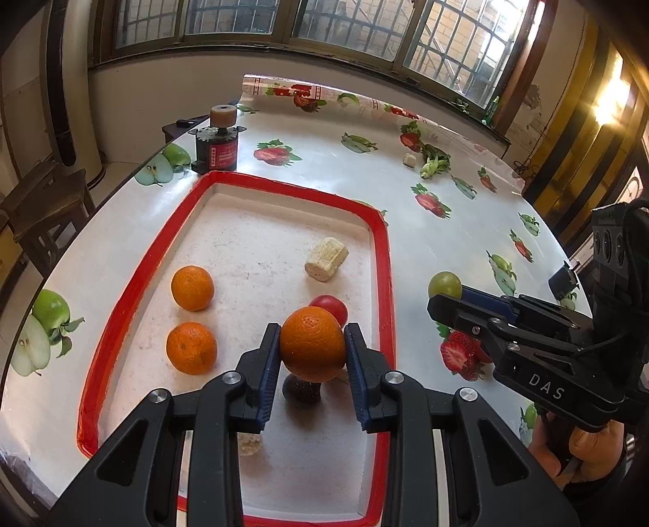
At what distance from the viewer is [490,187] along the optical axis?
0.552m

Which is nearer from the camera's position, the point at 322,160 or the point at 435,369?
the point at 435,369

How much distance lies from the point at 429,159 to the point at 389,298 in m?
0.411

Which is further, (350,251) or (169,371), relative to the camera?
(350,251)

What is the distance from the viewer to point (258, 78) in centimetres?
39.2

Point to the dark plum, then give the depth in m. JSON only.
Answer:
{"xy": [302, 391], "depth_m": 0.147}

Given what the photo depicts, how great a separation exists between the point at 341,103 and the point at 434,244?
0.400m

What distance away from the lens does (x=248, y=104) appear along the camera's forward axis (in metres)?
0.467

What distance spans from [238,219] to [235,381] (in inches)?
8.15

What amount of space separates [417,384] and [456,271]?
268mm

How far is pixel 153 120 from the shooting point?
1.169 metres

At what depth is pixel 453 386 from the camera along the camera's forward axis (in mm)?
191

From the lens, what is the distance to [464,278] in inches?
11.24

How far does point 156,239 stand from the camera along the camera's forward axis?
182 mm

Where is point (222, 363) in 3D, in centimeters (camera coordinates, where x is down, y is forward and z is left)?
(7.1, 16.6, 6.5)

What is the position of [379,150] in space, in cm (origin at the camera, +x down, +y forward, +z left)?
(-24.3, 47.1, -14.3)

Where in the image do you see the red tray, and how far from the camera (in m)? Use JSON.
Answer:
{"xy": [384, 260], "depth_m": 0.236}

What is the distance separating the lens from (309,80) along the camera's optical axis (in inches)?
39.54

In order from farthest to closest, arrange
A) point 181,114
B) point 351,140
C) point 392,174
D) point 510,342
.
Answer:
point 181,114 > point 351,140 > point 392,174 > point 510,342
